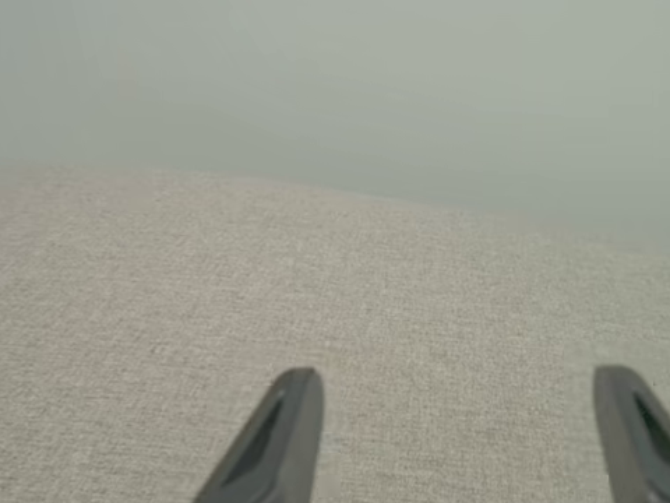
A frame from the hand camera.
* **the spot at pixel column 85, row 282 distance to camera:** 12.6 inches
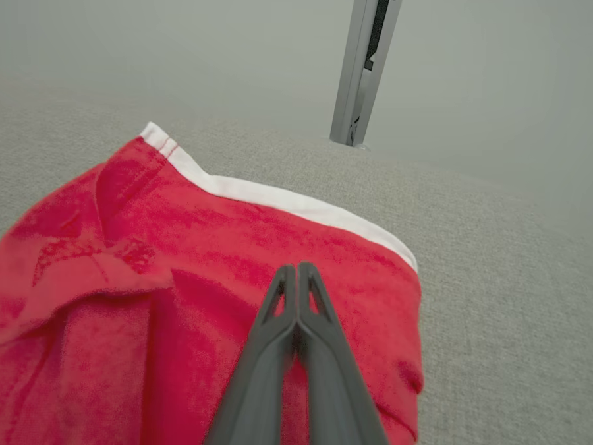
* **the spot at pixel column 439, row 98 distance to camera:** 17.2 inches
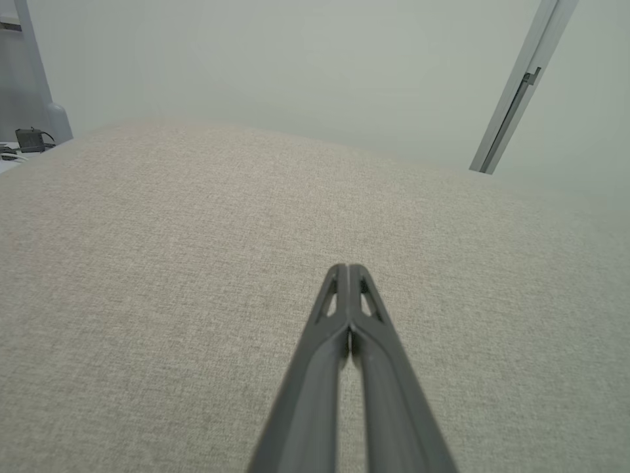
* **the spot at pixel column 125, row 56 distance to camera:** 23.9 inches
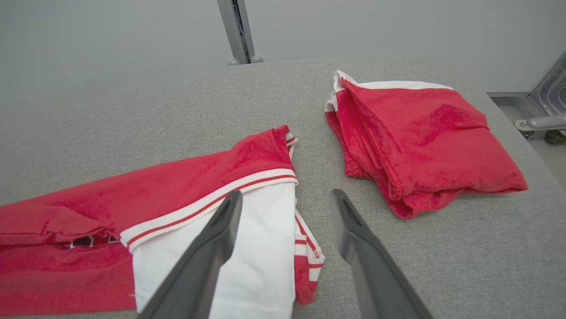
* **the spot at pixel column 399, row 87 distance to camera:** 10.0 inches
